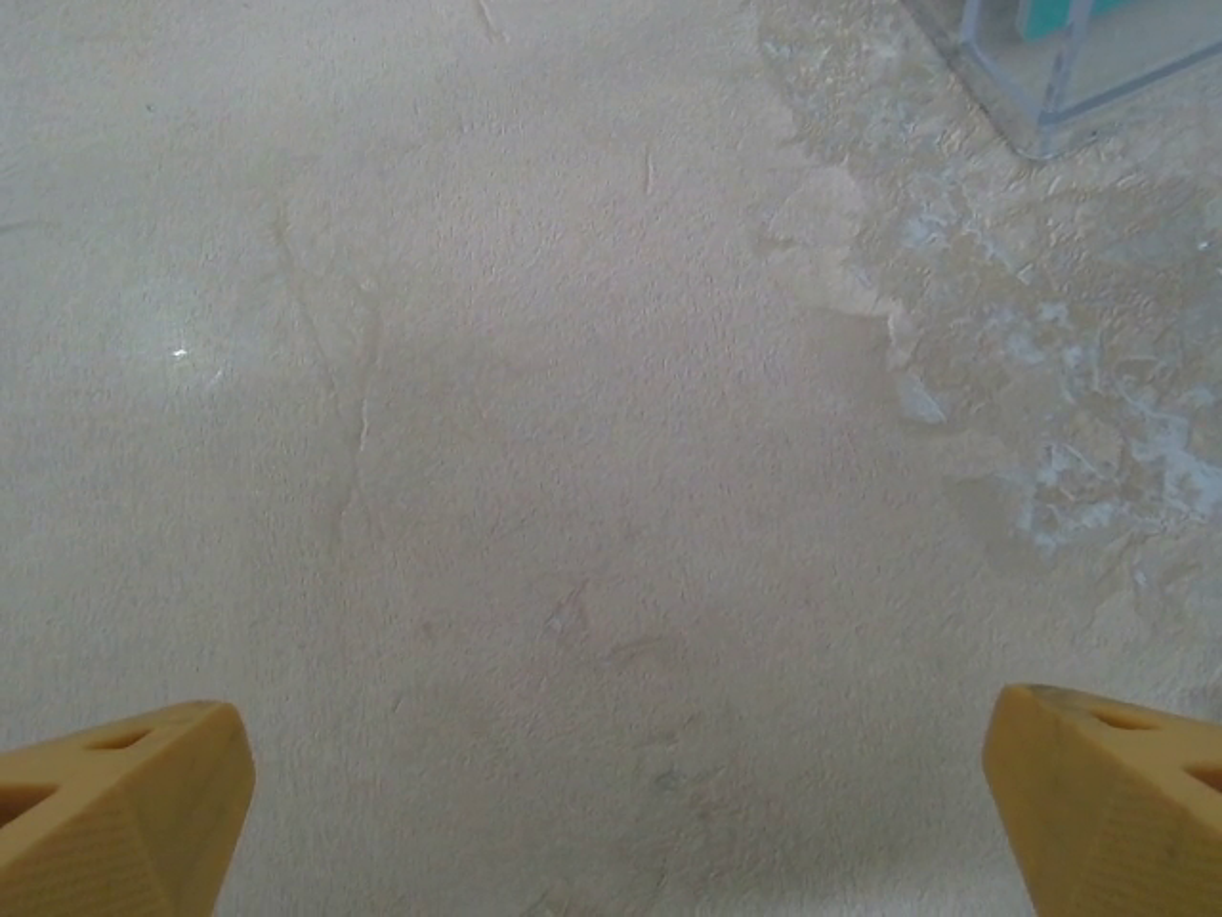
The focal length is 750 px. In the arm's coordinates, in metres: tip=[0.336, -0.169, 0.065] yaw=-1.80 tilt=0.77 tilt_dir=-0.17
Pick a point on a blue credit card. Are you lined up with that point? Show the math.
Blue credit card: pixel (1033, 27)
Going straight down, the gripper lands at: (623, 716)
Error right in the image ≈ 0.092 m
Error up in the image ≈ 0.144 m
Image right, in the arm's axes = (cos(yaw), sin(yaw)) = (cos(-1.80), sin(-1.80)) = (-0.227, -0.974)
Image up, in the arm's axes = (-sin(yaw), cos(yaw)) = (0.974, -0.227)
Move = error right * image right + error up * image up = 0.092 * (-0.227, -0.974) + 0.144 * (0.974, -0.227) = (0.119, -0.122) m
Goal = tip + move = (0.336, -0.169) + (0.119, -0.122) = (0.455, -0.291) m
Distance to move = sqrt(0.119^2 + (-0.122)^2) = 0.170 m
Lined up (within 0.02 m)? 0.170 >= 0.02, so no
